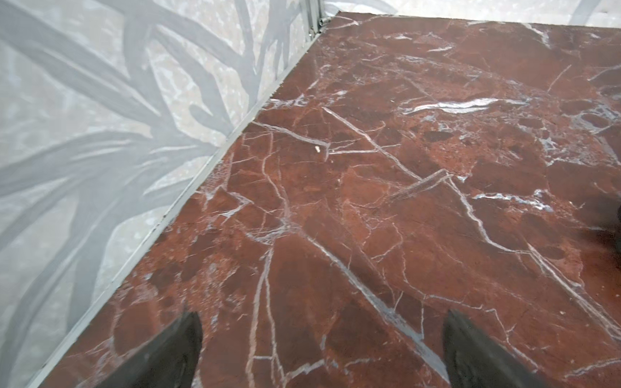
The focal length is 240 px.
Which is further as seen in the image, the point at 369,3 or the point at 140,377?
the point at 369,3

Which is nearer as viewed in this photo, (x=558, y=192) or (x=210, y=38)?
(x=558, y=192)

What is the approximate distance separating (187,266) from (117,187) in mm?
111

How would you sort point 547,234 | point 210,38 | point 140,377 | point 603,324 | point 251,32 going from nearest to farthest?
1. point 140,377
2. point 603,324
3. point 547,234
4. point 210,38
5. point 251,32

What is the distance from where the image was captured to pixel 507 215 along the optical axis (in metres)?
0.185

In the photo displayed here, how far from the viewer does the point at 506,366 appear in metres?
0.064

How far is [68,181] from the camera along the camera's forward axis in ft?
0.698

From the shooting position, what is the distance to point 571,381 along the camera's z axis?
5.22 inches

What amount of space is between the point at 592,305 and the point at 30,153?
40.0cm

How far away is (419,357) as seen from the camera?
151mm

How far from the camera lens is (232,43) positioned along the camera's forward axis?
315 millimetres

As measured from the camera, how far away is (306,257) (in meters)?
0.197

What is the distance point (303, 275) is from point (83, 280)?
0.211m

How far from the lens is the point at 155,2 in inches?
9.11

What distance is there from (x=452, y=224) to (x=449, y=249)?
0.81 inches

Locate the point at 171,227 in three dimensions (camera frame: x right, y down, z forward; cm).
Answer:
(-13.0, 2.9, 23.5)

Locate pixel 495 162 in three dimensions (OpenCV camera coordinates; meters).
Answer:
(0.166, -0.027, 0.211)

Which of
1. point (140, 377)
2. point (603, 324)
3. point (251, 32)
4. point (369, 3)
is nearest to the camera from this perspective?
point (140, 377)

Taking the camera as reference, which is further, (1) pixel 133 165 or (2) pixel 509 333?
(1) pixel 133 165

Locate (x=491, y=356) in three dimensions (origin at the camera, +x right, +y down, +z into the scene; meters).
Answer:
(0.051, 0.042, 0.067)

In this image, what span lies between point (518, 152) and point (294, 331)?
0.238m

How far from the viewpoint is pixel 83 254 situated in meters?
0.233

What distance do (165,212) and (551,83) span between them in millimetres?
445
